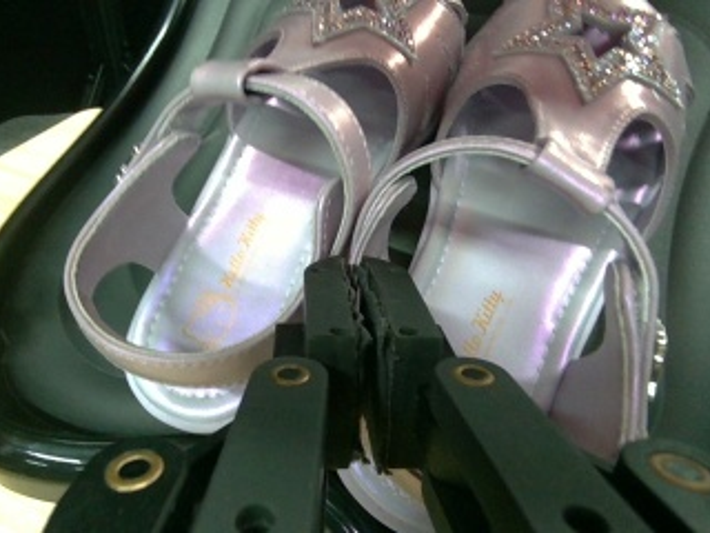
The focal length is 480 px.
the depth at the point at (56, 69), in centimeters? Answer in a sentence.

In this image, the depth of the point at (56, 69) is roughly 154.2 cm.

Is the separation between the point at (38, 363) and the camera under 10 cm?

no

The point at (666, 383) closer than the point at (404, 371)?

no

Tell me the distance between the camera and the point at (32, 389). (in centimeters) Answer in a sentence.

The depth at the point at (32, 389) is 15.8 cm.

